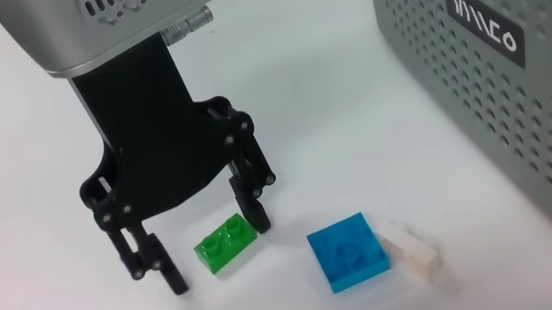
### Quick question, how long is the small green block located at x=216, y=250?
~3.2 cm

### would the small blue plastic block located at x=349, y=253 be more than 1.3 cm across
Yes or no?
yes

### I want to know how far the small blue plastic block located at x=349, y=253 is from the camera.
~33.4 cm

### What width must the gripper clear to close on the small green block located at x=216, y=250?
~1.7 cm

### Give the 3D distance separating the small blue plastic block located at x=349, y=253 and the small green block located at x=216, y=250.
~7.0 cm

